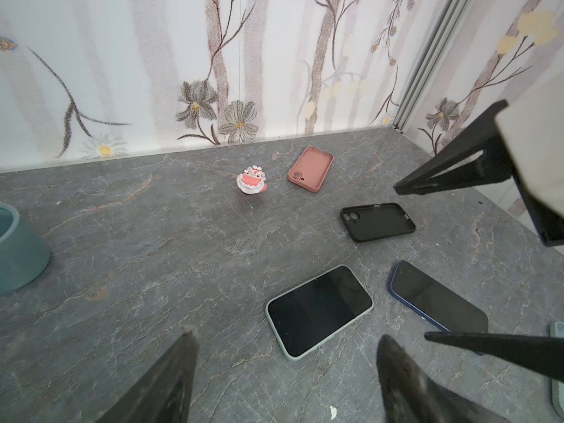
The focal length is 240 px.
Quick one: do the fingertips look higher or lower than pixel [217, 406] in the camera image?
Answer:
The fingertips are higher in the camera image.
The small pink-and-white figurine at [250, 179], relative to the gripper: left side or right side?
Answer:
Confirmed: left.
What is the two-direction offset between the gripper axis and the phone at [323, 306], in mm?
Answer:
Move 52 mm right and 172 mm down.
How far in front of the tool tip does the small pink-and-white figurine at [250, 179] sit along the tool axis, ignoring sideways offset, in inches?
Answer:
The small pink-and-white figurine at [250, 179]: 13.8 in.
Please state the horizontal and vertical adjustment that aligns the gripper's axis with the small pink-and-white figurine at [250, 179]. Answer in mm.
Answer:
Move 63 mm left and 63 mm down.
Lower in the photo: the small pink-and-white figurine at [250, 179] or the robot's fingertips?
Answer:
The robot's fingertips are lower in the photo.
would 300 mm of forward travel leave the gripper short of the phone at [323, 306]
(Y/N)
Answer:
N
